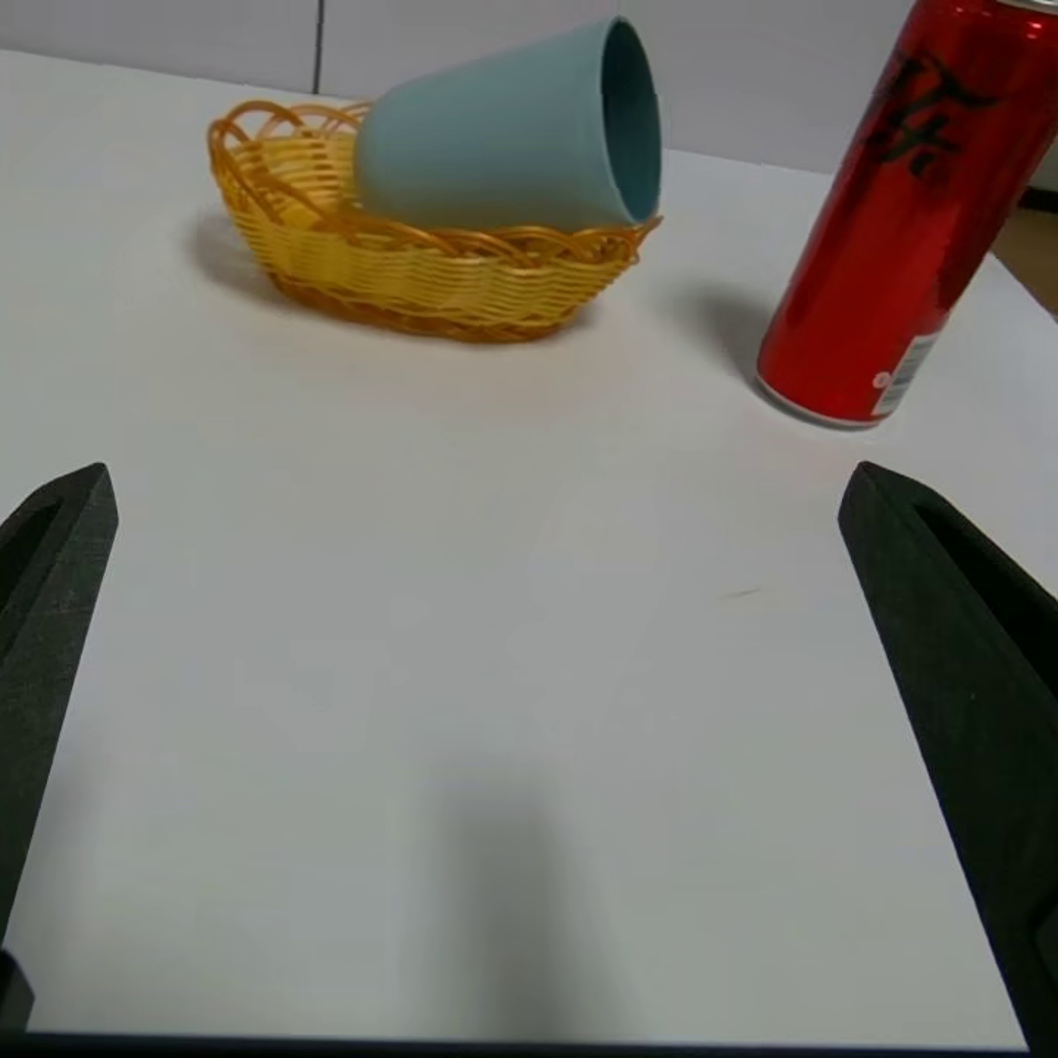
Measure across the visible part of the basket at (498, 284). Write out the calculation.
Physical span ~ 15.3 cm
Opposite edges: (211, 156), (586, 301)
Span in the image = sqrt((586 - 211)**2 + (301 - 156)**2) = 402 px
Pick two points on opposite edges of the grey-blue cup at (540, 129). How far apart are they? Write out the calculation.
Physical span ~ 11.6 cm
Opposite edges: (356, 150), (659, 117)
Span in the image = sqrt((659 - 356)**2 + (150 - 117)**2) = 305 px
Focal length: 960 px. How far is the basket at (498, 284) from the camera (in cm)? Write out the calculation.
Distance from the camera = focal length * physical span / span in the image = 960 * 15.3 / 402 = 36.5 cm
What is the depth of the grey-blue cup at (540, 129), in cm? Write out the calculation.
Distance from the camera = focal length * physical span / span in the image = 960 * 11.6 / 305 = 36.5 cm
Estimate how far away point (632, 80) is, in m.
0.355
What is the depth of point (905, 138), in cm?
30.2
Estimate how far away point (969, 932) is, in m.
0.207
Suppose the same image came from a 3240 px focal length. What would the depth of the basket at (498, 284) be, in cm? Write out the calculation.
Distance from the camera = focal length * physical span / span in the image = 3240 * 15.3 / 402 = 123.3 cm
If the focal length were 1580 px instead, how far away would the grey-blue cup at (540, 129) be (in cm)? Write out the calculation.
Distance from the camera = focal length * physical span / span in the image = 1580 * 11.6 / 305 = 60.1 cm
